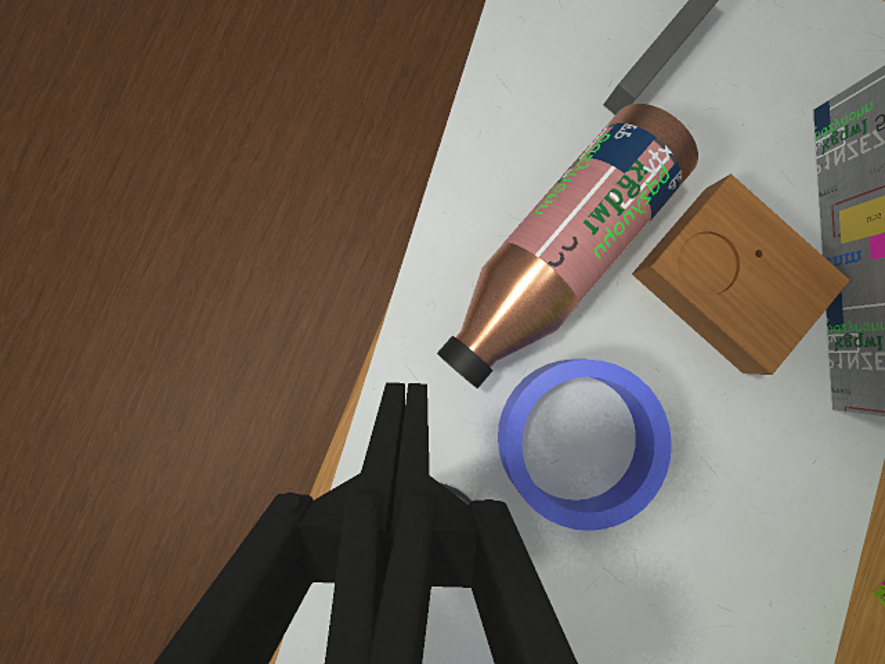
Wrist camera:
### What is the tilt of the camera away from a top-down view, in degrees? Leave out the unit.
4

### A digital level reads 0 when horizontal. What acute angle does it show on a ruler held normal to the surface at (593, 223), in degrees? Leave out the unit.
87

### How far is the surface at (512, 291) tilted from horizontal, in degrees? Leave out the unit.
27

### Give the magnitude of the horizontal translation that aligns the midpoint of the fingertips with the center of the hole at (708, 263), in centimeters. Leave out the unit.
18

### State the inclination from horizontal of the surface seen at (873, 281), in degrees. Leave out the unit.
90

